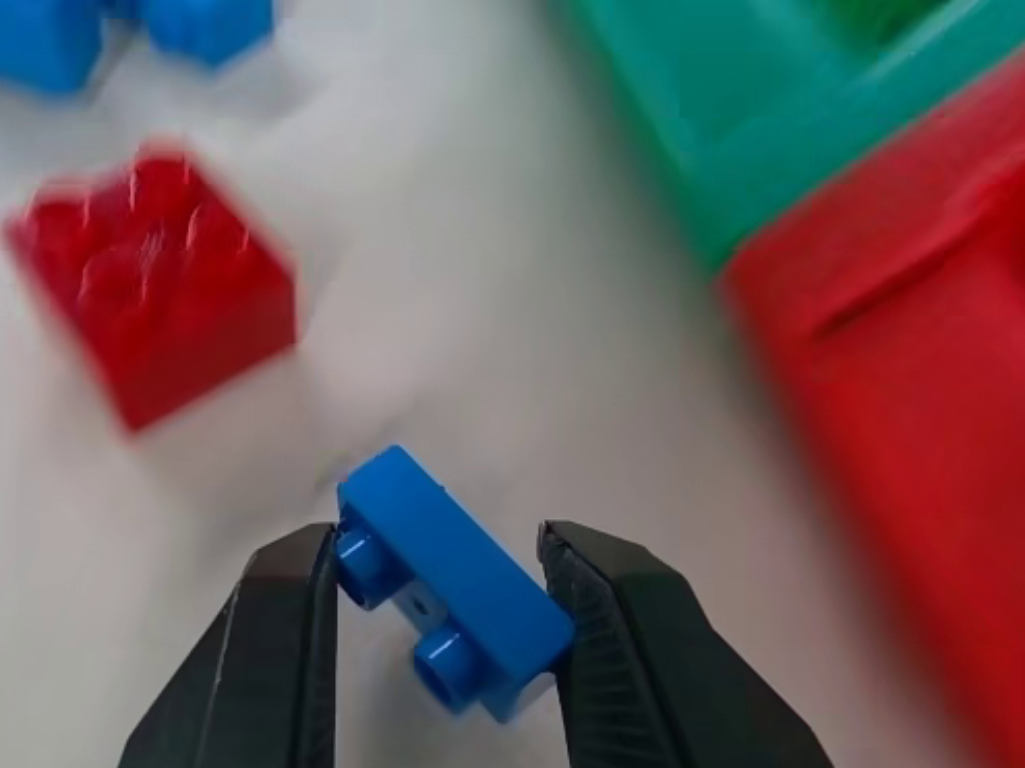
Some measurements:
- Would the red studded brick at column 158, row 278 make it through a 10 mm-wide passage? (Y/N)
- N.
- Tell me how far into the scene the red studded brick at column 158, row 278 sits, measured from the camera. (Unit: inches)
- Close to 4.4 in.
